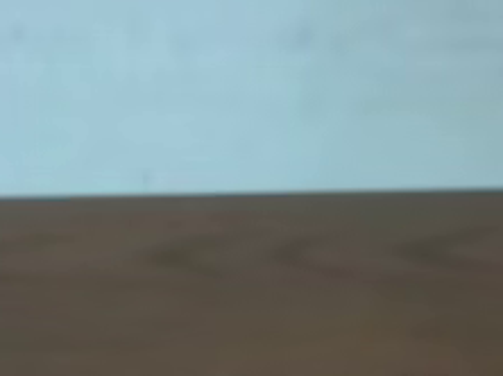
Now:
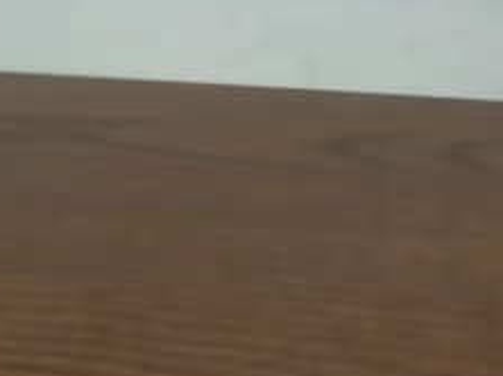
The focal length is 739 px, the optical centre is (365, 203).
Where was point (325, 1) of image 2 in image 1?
[153, 113]
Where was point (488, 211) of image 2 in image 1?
[312, 311]
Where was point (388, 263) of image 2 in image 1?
out of view
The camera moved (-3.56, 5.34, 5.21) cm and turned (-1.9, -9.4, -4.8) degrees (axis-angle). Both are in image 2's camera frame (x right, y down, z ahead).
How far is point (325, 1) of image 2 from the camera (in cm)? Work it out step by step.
Match in image 1: (153, 113)
Lens distortion: small
Corrected for the turn = (153, 113) rotated by (1.9, 9.4, 4.8) degrees = (288, 79)
Shift in y = 79 - 1 = 78 px
Pixels from centre = 79 - 203 = -124 px
Depth = (focal length * move down - pixels from centre * move ahead) / shift = (739 * 5.34 - (-124) * 5.21) / 78 = (3946.26 - (-646.04)) / 78 = 4592.3 / 78 = 58.9 cm
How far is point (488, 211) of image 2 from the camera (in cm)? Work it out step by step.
Match in image 1: (312, 311)
Lens distortion: small
Corrected for the turn = (312, 311) rotated by (1.9, 9.4, 4.8) degrees = (426, 286)
Shift in y = 286 - 211 = 75 px
Pixels from centre = 286 - 203 = 83 px
Depth = (focal length * move down - pixels from centre * move ahead) / shift = (739 * 5.34 - 83 * 5.21) / 75 = (3946.26 - 432.43) / 75 = 3513.83 / 75 = 46.9 cm
